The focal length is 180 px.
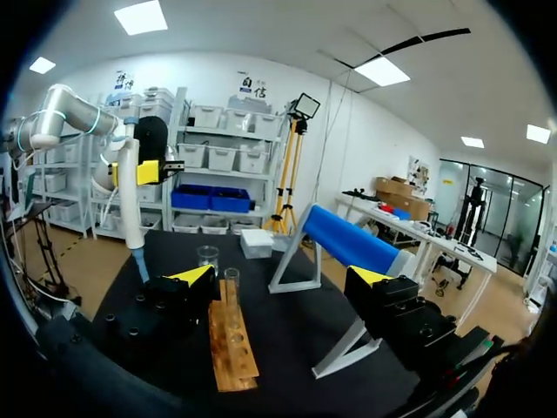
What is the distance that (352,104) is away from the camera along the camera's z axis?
2.66m

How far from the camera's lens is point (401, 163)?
3346mm

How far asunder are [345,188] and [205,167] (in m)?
2.23

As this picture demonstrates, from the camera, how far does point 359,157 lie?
2.94 metres

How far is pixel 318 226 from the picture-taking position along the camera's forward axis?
1.305 feet

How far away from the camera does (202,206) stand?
5.777 ft

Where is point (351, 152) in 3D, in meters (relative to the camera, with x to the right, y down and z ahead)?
(1.162, -0.860, 2.869)

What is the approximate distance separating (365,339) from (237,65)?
9.471 feet

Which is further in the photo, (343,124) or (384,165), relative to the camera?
(384,165)

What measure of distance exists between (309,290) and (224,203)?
4.882 feet

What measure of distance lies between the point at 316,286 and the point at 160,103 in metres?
2.11

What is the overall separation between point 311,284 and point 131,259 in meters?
0.60

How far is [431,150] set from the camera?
3.73 meters

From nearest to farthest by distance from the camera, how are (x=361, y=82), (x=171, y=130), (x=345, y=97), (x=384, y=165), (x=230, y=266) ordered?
1. (x=230, y=266)
2. (x=171, y=130)
3. (x=361, y=82)
4. (x=345, y=97)
5. (x=384, y=165)

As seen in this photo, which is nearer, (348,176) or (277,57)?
(277,57)

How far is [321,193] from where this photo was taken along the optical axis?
286.4 cm

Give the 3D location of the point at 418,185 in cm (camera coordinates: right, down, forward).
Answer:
(339.7, -46.9, 366.2)

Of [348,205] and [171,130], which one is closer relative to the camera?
[171,130]

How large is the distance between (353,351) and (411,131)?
4620 mm

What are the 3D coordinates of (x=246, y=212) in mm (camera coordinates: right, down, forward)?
(-378, 96, 1927)

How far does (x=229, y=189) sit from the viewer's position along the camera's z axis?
2.31 meters

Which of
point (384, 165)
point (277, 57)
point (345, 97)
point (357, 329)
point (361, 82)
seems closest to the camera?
point (357, 329)

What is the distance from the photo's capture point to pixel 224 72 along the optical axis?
6.342 feet
